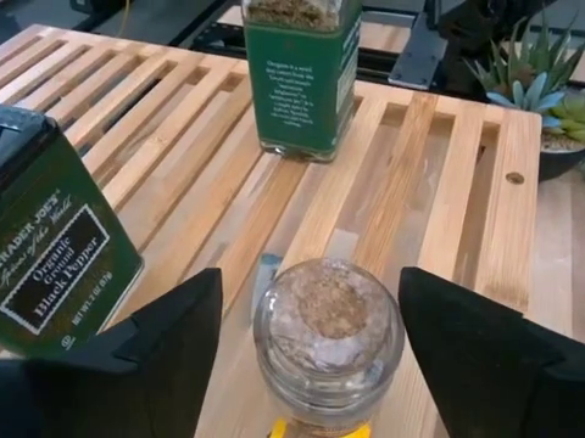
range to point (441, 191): 20.5 centimeters
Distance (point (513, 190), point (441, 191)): 3.6 centimeters
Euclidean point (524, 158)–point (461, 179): 4.3 centimeters
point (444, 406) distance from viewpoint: 8.5 centimeters
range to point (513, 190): 20.6 centimeters
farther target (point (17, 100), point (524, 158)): point (17, 100)
